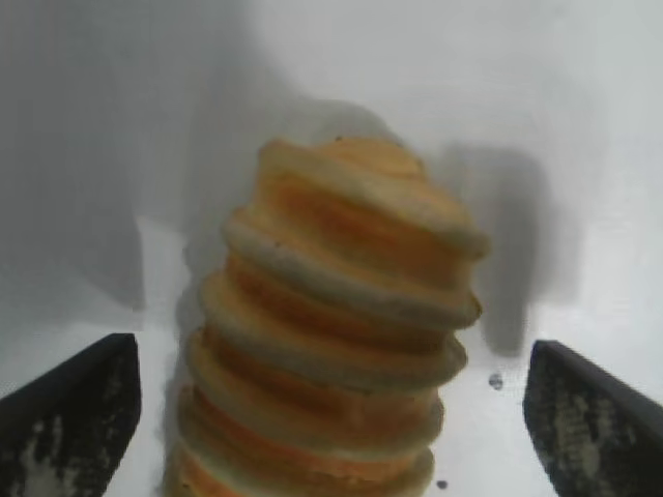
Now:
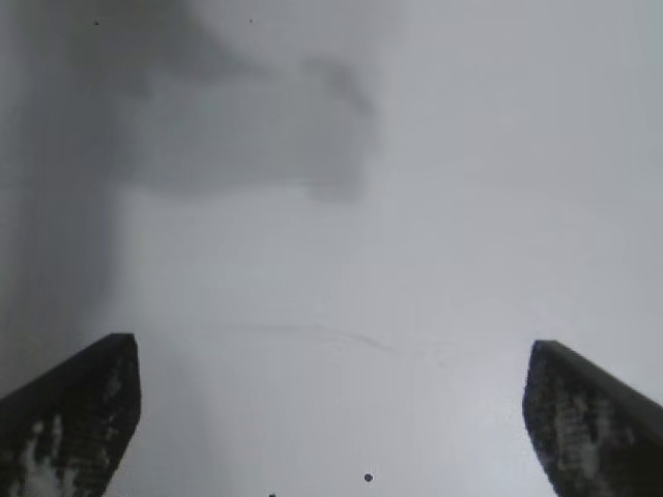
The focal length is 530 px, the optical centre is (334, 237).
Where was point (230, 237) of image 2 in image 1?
out of view
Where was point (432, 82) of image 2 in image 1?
out of view
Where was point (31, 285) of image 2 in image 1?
out of view
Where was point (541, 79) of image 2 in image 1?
out of view
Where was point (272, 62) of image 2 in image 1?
out of view
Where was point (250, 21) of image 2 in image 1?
out of view
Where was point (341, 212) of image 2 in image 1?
out of view
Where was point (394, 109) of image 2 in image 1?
out of view
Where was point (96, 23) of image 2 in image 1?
out of view
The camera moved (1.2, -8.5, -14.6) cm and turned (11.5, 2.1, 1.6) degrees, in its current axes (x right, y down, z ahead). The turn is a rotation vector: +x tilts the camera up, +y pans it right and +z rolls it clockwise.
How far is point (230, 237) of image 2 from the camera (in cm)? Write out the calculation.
Match in image 1: out of view, so can't triangulate
Depth ≈ 28.8 cm
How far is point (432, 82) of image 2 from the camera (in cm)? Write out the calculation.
Match in image 1: out of view, so can't triangulate
Depth ≈ 28.4 cm
